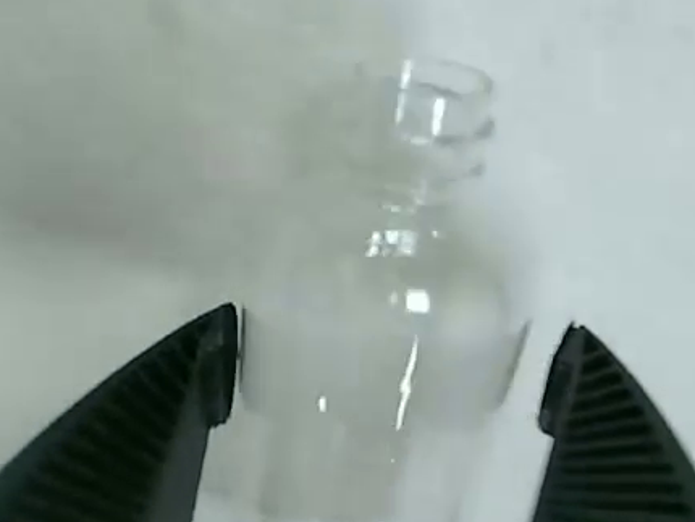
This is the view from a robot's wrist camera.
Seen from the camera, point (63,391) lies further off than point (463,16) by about 34 mm.
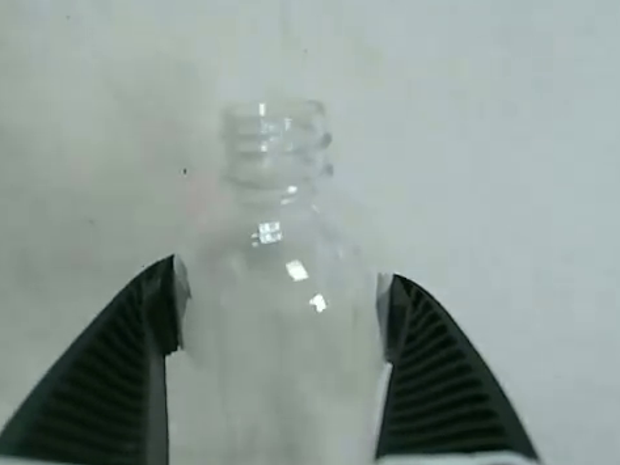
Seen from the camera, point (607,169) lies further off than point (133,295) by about 41 mm.
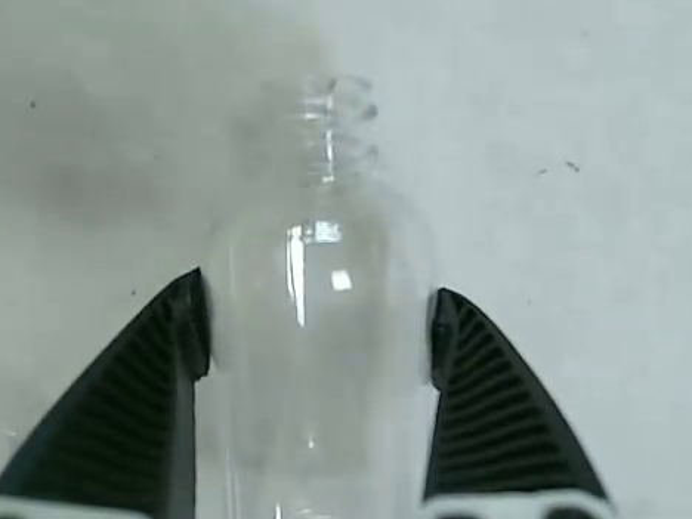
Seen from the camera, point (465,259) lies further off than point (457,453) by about 53 mm.
